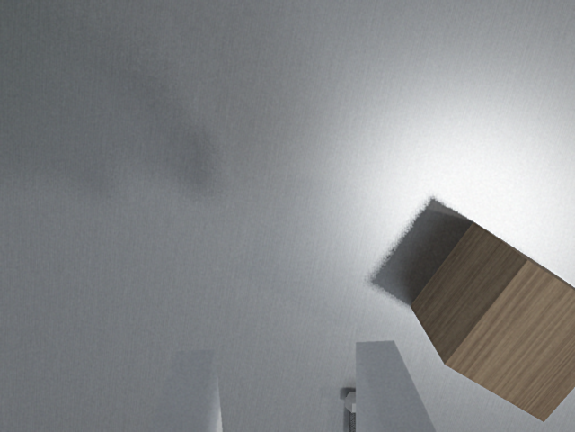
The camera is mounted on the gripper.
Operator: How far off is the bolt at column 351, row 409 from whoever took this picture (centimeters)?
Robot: 23.5 cm.
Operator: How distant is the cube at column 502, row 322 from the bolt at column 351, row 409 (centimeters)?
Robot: 9.1 cm.
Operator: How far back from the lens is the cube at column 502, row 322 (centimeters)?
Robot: 18.0 cm.
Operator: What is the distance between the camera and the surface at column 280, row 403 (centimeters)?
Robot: 24.4 cm.
